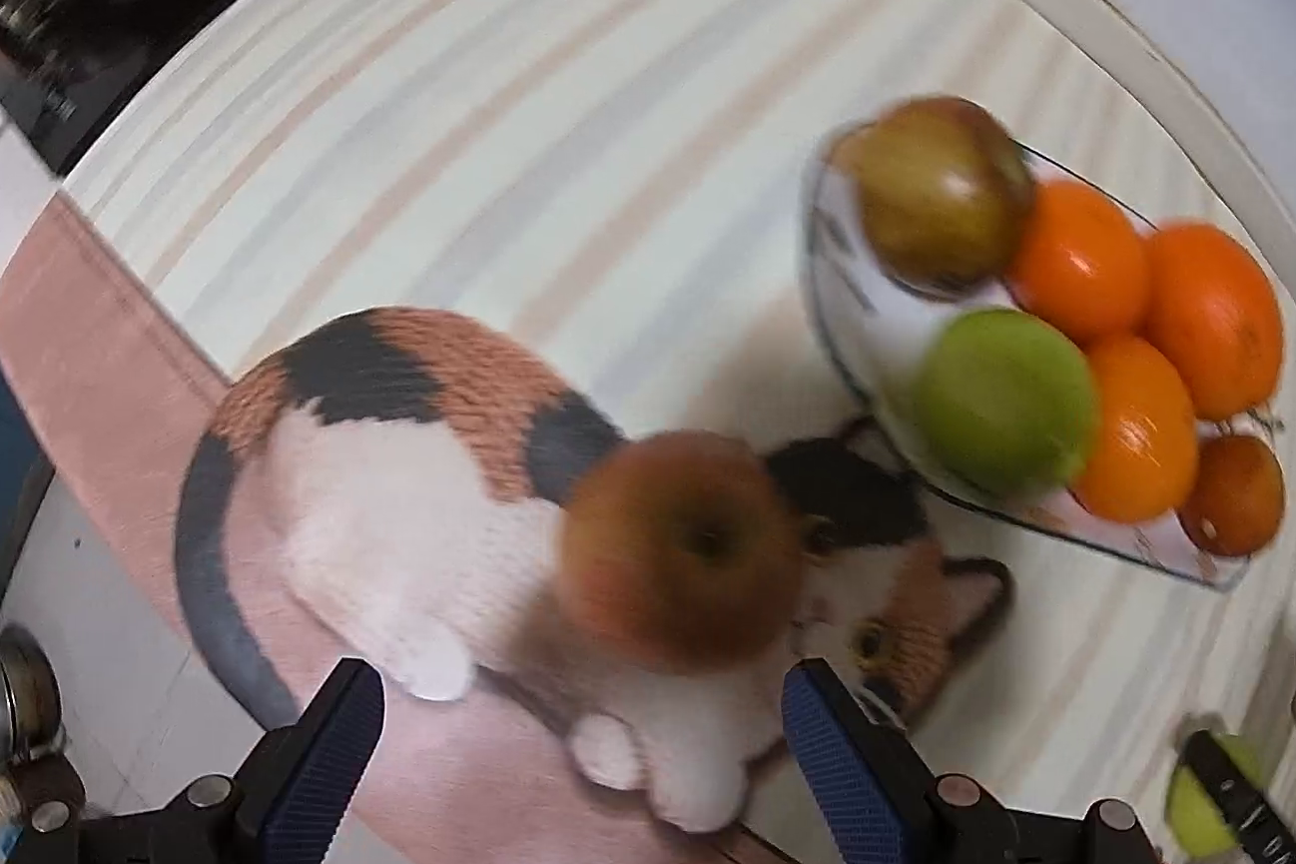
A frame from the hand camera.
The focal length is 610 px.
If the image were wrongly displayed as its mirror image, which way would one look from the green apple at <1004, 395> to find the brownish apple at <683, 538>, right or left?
Right.
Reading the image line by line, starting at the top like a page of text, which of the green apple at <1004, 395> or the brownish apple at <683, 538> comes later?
The brownish apple.
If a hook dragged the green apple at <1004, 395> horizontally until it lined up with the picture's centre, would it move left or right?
Left.
